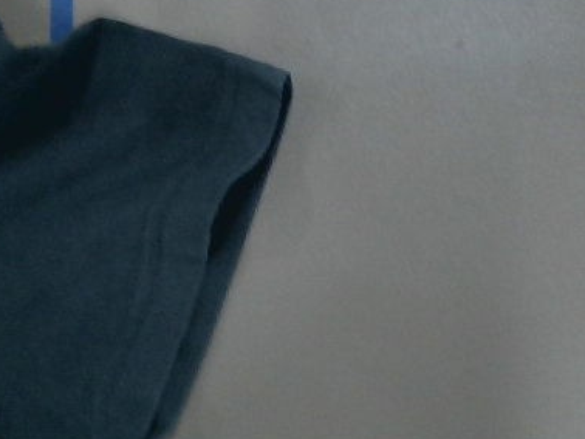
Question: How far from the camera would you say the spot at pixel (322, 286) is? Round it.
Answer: About 10 in

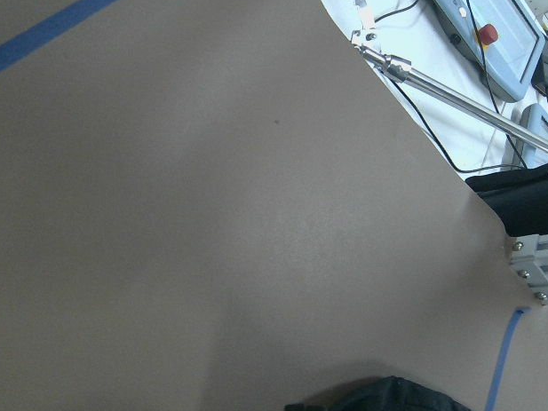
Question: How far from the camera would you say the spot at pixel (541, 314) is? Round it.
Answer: About 16 in

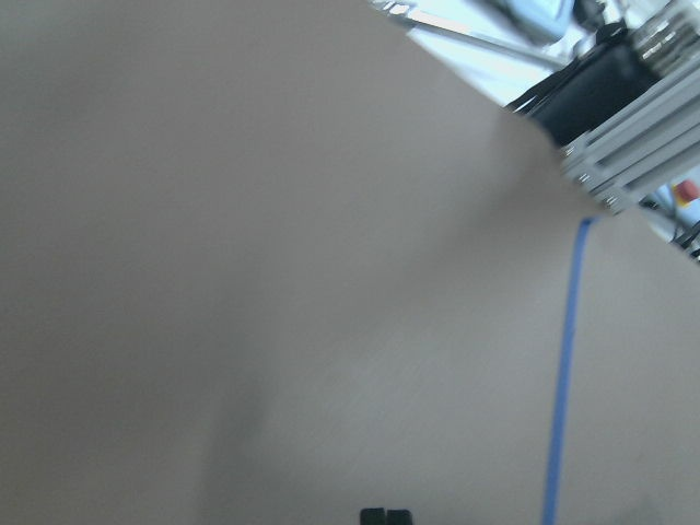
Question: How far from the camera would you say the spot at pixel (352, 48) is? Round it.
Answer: About 14 in

